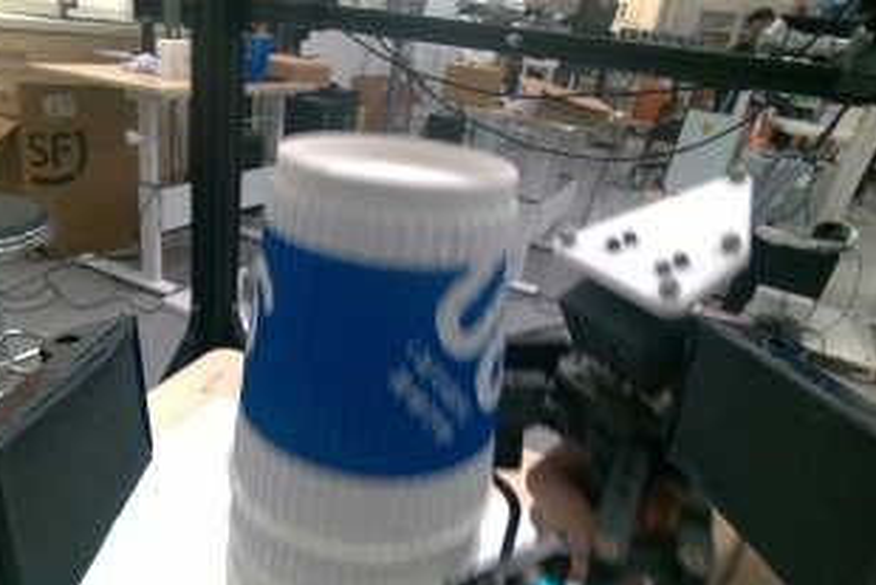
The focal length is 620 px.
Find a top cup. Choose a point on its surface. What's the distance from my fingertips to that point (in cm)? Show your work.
Where the fingertips would meet: at (405, 379), depth: about 11.4 cm
Top cup: at (377, 340), depth: about 13.6 cm
Forward = object depth - fingertip depth = 13.6 - 11.4 = 2.2 cm
Right of the fingertips: about -0.4 cm
Down from the fingertips: about -0.7 cm
Straight-line distance = sqrt(forward^2 + right^2 + down^2) = sqrt(2.2^2 + (-0.4)^2 + (-0.7)^2) = 2.3 cm
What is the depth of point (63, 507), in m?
0.068
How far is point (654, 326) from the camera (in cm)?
18.7
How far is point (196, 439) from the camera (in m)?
0.542
